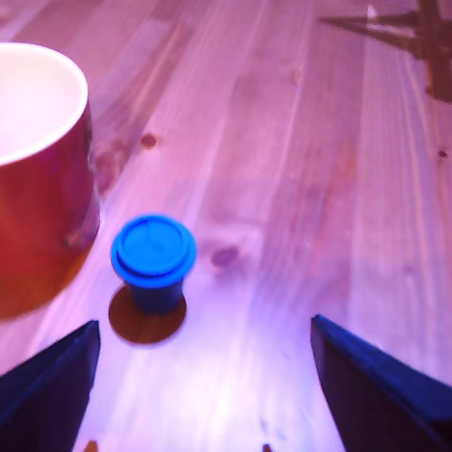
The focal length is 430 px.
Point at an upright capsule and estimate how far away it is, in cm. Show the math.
Position in the image: (153, 252)
Opposite edges: (111, 248), (187, 276)
Size in pixels = √((187 - 111)² + (276 - 248)²) = 81 px
Actual size ≈ 3.4 cm
Distance from the camera = focal length × actual size / size in pixels = 430 × 3.4 / 81 = 18.0 cm
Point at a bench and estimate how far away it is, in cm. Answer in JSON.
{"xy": [328, 193], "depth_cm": 26.1}
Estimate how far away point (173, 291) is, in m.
0.189
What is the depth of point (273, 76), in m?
0.333
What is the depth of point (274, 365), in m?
0.196
